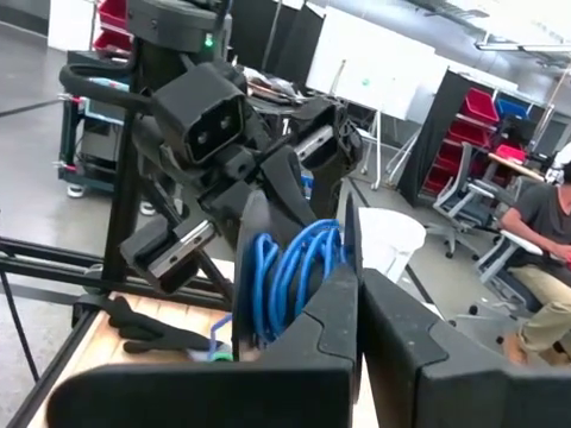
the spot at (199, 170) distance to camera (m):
0.3
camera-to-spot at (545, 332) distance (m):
1.9
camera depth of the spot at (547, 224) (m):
2.1
